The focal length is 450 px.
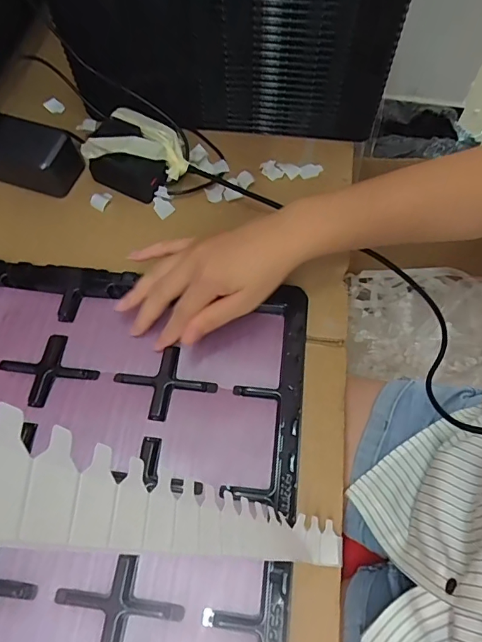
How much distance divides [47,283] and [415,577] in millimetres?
426

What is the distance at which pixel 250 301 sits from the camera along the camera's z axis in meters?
0.365

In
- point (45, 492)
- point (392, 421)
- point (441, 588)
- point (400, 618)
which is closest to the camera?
point (45, 492)

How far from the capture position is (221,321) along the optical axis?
0.364 metres

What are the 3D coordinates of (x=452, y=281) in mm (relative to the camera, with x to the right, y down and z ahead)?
(511, -95, 1078)

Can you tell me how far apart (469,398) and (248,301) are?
305mm

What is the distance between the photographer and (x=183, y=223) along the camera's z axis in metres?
0.469

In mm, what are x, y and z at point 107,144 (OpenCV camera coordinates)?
(-129, -171, 431)

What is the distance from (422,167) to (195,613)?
0.375m

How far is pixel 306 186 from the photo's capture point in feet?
1.610

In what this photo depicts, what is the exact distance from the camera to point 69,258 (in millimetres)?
453

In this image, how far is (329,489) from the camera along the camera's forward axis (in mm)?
349

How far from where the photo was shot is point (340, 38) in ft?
1.347

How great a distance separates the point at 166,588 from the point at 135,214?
34.4cm

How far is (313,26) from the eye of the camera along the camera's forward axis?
15.58 inches

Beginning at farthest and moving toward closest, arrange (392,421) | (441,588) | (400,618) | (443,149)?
(443,149), (392,421), (400,618), (441,588)

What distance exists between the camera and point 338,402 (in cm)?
37.9

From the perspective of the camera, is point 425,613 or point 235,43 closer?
point 425,613

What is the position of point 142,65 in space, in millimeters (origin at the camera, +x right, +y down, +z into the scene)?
(-101, -264, 461)

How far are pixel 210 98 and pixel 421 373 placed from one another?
2.290 feet

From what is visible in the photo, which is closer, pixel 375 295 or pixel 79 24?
pixel 79 24

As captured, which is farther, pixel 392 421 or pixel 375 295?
pixel 375 295

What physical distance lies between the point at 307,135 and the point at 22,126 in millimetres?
302
